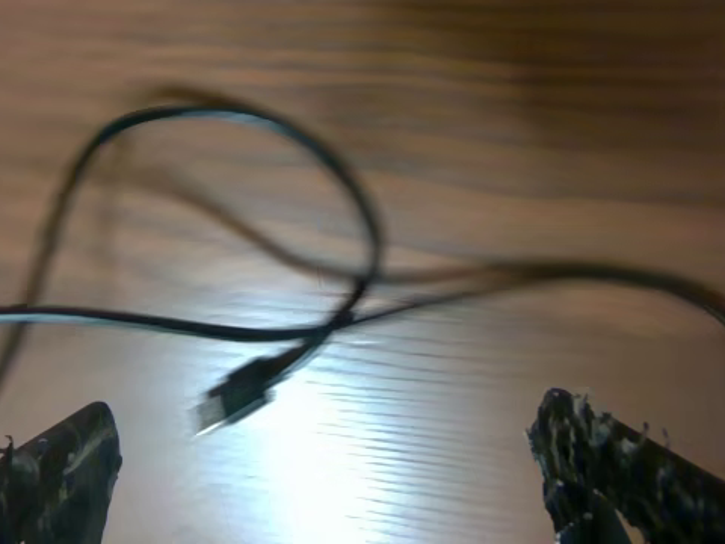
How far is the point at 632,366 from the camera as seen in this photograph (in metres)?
0.185

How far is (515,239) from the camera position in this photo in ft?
0.573

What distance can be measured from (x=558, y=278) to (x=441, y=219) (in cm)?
4.5

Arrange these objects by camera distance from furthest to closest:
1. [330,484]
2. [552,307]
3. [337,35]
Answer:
[330,484], [552,307], [337,35]

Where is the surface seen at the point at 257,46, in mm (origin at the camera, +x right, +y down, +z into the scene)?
(-35, -76, 161)

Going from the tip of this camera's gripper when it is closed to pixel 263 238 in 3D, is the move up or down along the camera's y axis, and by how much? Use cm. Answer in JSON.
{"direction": "up", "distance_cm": 4.7}

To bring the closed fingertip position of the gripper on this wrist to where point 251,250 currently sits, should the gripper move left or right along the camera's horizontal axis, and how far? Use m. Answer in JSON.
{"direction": "left", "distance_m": 0.031}

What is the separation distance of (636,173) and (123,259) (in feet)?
0.603

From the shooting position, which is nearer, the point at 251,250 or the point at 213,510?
the point at 251,250

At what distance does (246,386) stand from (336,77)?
4.74 inches

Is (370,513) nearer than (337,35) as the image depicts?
No

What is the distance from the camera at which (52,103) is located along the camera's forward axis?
16.7 centimetres

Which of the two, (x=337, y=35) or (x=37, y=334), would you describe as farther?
(x=37, y=334)

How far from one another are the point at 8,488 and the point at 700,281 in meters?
0.201

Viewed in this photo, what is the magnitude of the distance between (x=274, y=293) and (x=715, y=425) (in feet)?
0.547

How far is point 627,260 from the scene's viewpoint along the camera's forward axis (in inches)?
6.91

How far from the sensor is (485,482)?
0.200 metres

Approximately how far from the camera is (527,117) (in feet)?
0.540

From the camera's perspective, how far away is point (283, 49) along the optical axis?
161 mm

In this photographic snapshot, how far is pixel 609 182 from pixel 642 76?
0.033 meters

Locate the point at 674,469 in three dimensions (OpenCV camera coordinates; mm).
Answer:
(43, 28, 73)

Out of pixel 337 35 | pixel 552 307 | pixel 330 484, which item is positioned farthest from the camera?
pixel 330 484

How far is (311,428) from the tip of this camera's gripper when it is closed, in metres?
0.107

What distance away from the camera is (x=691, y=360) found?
184 mm

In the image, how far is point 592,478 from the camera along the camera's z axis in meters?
0.090

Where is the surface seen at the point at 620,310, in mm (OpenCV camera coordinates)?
(89, 13, 180)

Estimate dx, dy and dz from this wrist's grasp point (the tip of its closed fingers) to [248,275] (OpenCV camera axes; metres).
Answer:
(-0.033, -0.033, 0.087)
